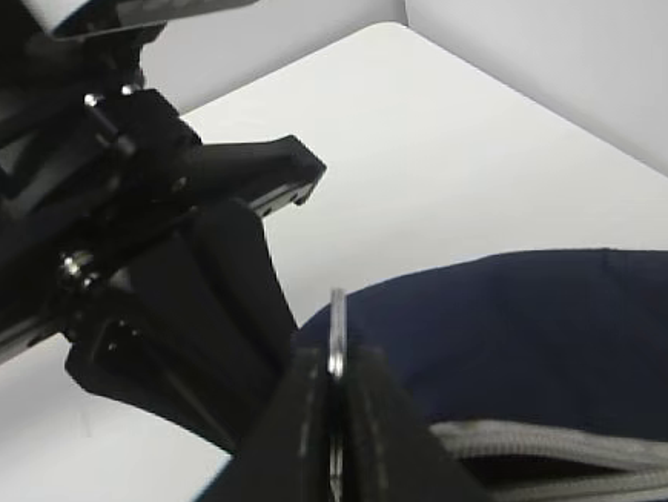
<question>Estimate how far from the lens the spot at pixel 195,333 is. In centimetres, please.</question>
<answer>approximately 20.6 cm</answer>
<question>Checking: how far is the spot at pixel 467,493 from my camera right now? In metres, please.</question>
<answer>approximately 0.078 m</answer>
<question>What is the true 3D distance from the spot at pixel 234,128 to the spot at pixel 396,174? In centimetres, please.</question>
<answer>approximately 21.4 cm</answer>
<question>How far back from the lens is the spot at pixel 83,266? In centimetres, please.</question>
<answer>approximately 20.4 cm</answer>
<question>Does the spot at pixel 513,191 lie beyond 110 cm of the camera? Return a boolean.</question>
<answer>false</answer>
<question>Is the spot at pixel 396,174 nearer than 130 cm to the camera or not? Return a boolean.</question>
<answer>true</answer>
